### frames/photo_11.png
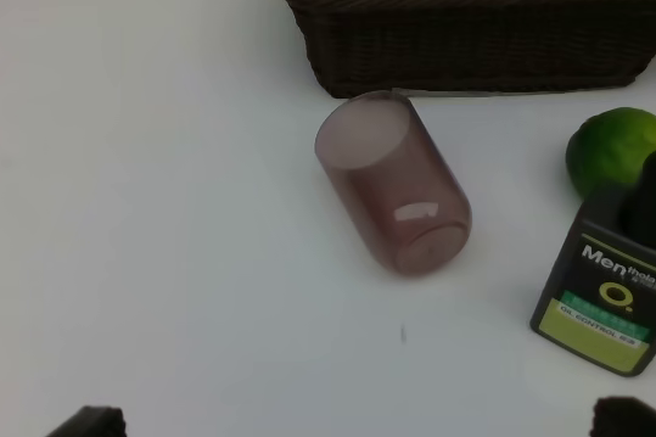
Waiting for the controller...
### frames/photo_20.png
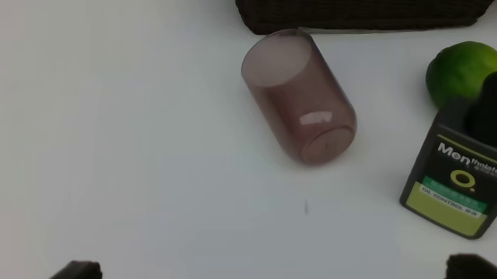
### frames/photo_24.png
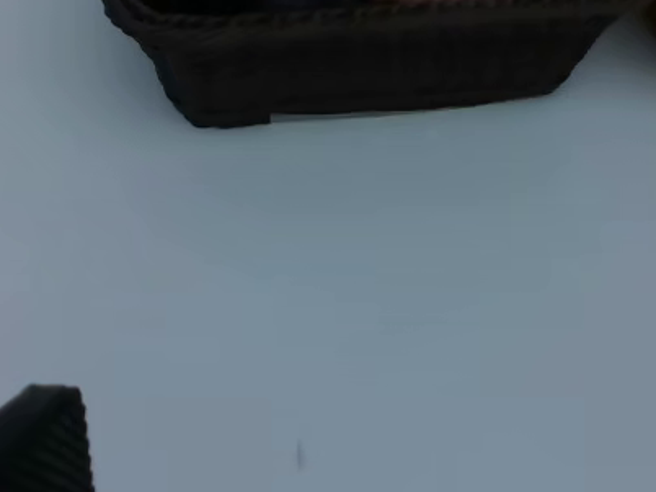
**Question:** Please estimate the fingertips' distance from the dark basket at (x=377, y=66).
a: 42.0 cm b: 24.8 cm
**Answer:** a

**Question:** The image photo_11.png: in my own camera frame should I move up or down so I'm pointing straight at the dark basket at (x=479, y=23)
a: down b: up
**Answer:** b

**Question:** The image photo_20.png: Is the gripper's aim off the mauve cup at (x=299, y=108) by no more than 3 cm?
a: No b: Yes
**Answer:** a

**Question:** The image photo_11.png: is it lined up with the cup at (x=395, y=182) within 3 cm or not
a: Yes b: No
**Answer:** b

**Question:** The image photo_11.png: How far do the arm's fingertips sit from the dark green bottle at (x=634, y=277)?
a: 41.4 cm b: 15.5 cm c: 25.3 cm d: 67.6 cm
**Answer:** c

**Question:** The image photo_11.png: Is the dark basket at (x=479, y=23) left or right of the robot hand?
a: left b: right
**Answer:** b

